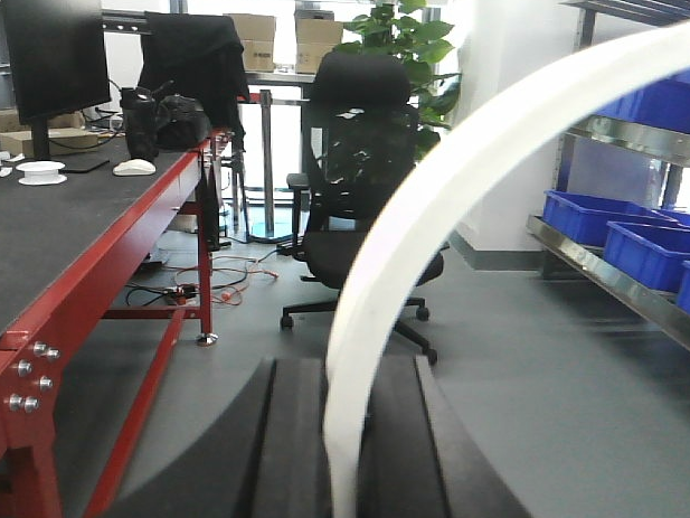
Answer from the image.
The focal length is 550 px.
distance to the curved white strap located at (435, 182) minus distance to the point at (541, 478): -4.9 feet
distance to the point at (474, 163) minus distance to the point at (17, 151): -4.9 feet
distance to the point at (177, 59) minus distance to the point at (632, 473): 1.3 feet
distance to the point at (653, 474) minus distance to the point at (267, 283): -3.4 feet
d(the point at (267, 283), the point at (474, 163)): 8.5 feet
